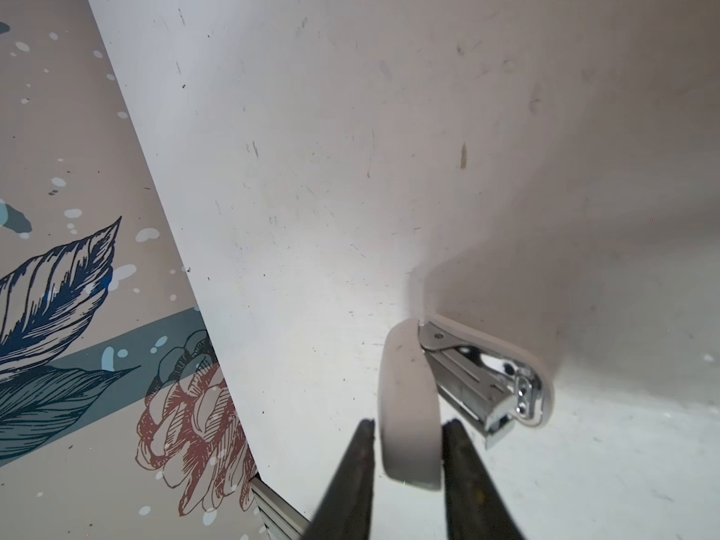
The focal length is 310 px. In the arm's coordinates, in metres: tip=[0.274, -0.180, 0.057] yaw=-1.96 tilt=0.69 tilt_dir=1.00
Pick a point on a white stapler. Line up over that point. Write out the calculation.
White stapler: at (409, 384)
Going straight down, the gripper lands at: (404, 437)
Offset right in the picture ≈ -0.003 m
Offset up in the picture ≈ 0.014 m
Picture right, in the arm's axes = (cos(yaw), sin(yaw)) = (cos(-1.96), sin(-1.96)) = (-0.379, -0.925)
Picture up, in the arm's axes = (-sin(yaw), cos(yaw)) = (0.925, -0.379)
Move = offset right × picture right + offset up × picture up = -0.003 × (-0.379, -0.925) + 0.014 × (0.925, -0.379) = (0.014, -0.003) m
Target = tip + move = (0.274, -0.180) + (0.014, -0.003) = (0.288, -0.183) m
Length of the move = √(0.014² + (-0.003)²) = 0.014 m
Lined up already (within 0.02 m)? 0.014 < 0.02, so yes
